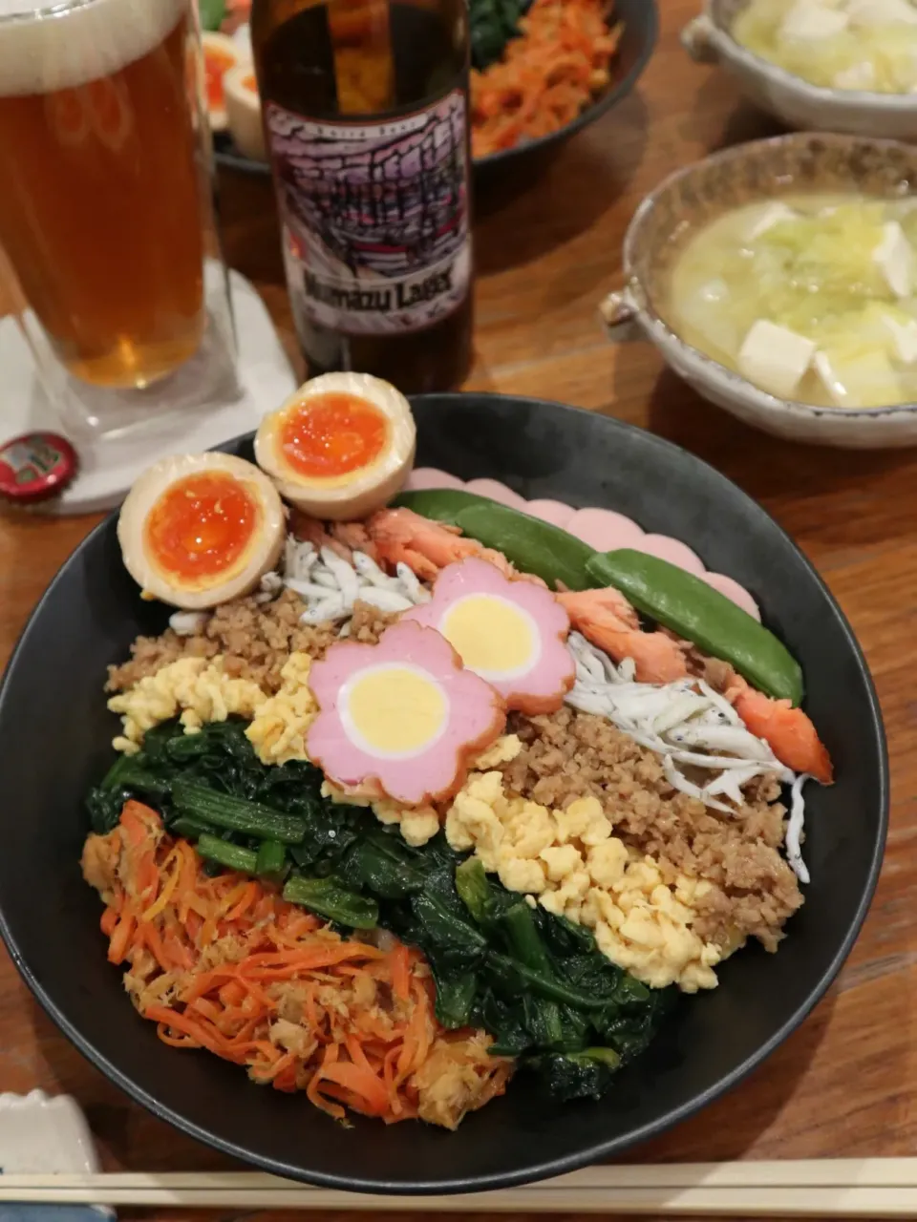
<question>What distance separates the pink kamaboko flower slice at x=401, y=715 from the camera?
A) 0.560 metres
B) 0.365 metres</question>
<answer>B</answer>
<question>Identify whichever of the soft-boiled egg half at x=201, y=529 and the surface at x=25, y=517 lies farther from the camera.
A) the surface at x=25, y=517
B) the soft-boiled egg half at x=201, y=529</question>
<answer>A</answer>
<question>Let me know the depth of the tofu cube at x=861, y=379.
A) 0.197 metres
B) 0.433 metres
C) 0.090 metres
D) 0.041 metres</question>
<answer>B</answer>
<question>What's the depth to the rice bowl dish at x=437, y=790?
A) 0.213 metres
B) 0.354 metres</question>
<answer>B</answer>
<question>Tell me how far into the scene the snow pea pod at x=703, y=619 sits, measured from the camera.
A) 0.390 metres
B) 0.849 metres</question>
<answer>A</answer>
<question>Can you tell how far the surface at x=45, y=679 is from the camera?
A) 0.387 metres
B) 0.252 metres</question>
<answer>A</answer>
<question>What's the z-distance of the surface at x=458, y=1000 from the camera?
A) 0.345 metres
B) 0.562 metres</question>
<answer>A</answer>
